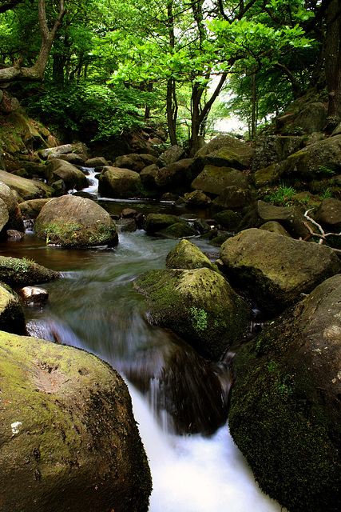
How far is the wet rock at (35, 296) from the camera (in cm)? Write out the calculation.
Endpoints: (19, 295), (48, 295)
Real span ≈ 37.6 cm
Apparent span = 48 - 19 = 29 px
Focal length ≈ 280 px
Depth = focal length × real span / apparent span = 280 × 37.6 / 29 = 363.0 cm
